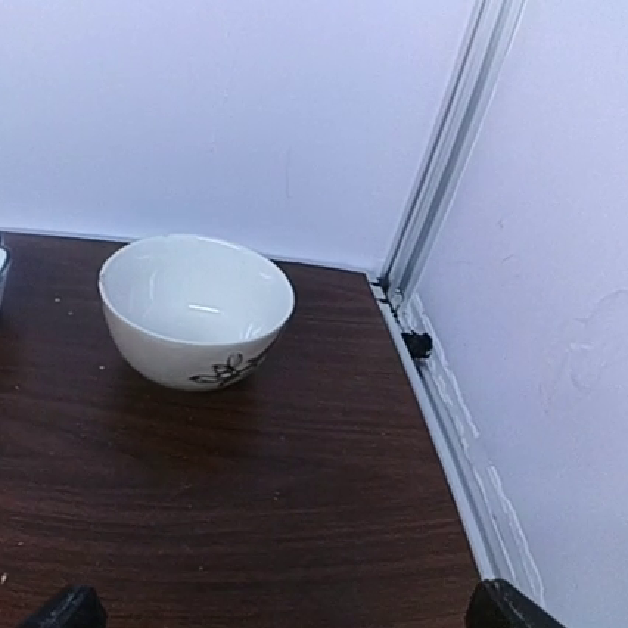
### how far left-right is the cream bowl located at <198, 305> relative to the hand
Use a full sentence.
Measured sideways from the fingers, the position of the cream bowl located at <198, 305> is 0.058 m left.

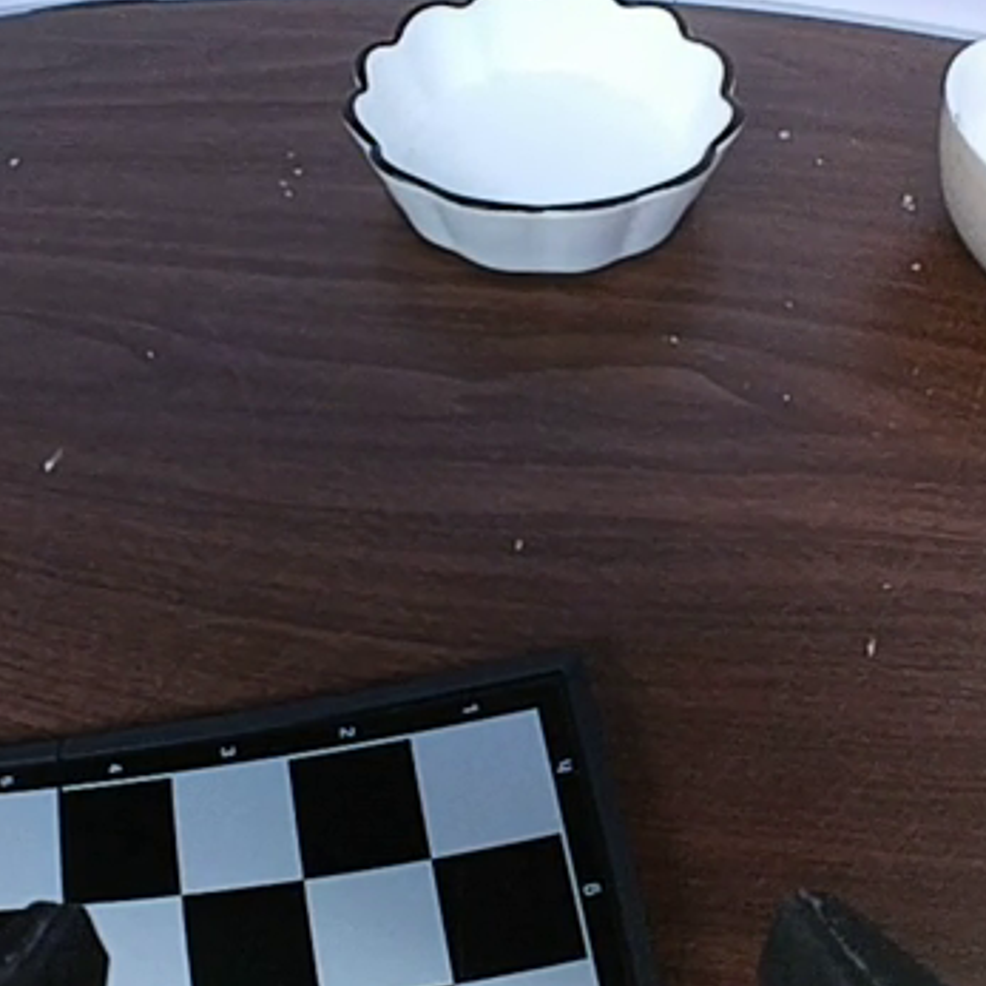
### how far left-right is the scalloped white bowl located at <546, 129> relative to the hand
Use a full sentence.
Measured sideways from the fingers, the position of the scalloped white bowl located at <546, 129> is 0.048 m right.

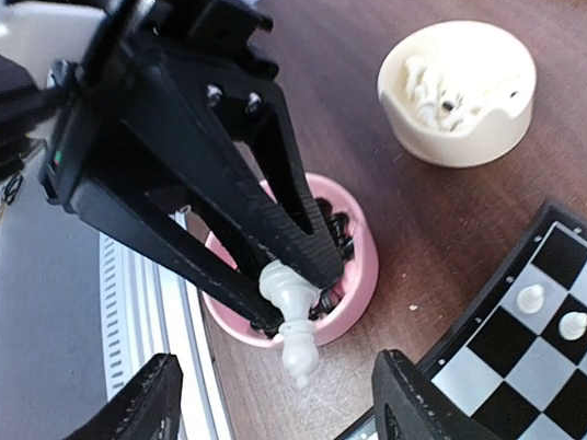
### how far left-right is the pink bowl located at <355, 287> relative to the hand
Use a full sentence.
Measured sideways from the fingers, the position of the pink bowl located at <355, 287> is 0.047 m right.

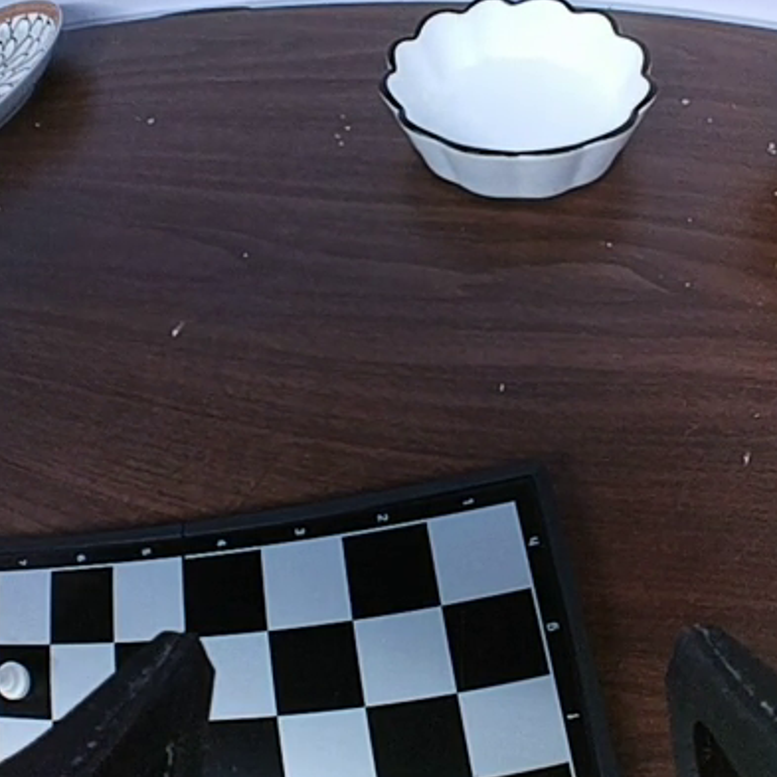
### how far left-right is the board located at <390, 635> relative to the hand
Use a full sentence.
Measured sideways from the fingers, the position of the board located at <390, 635> is 0.015 m left.

